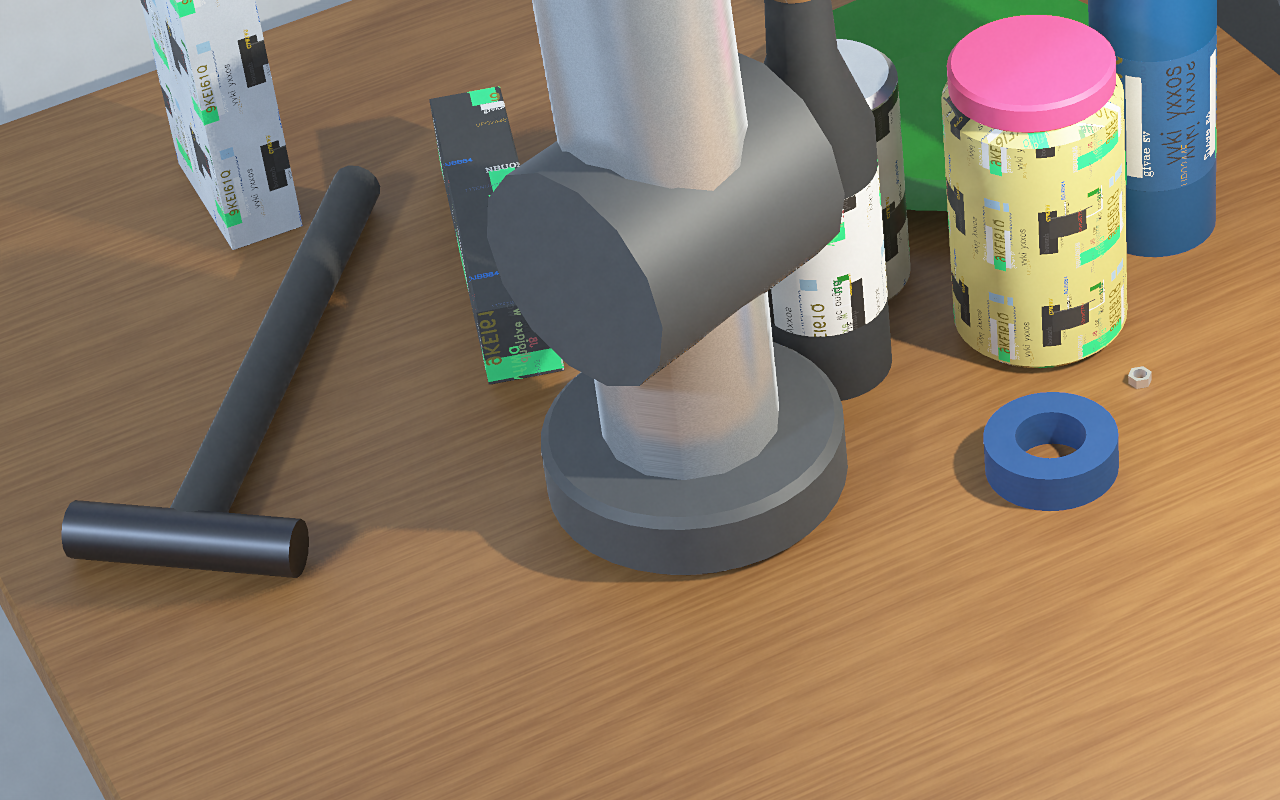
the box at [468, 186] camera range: 1.69 m.
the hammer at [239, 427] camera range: 1.60 m.
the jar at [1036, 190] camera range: 1.54 m.
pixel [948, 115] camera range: 1.55 m.
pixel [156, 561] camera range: 1.56 m.
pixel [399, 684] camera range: 1.49 m.
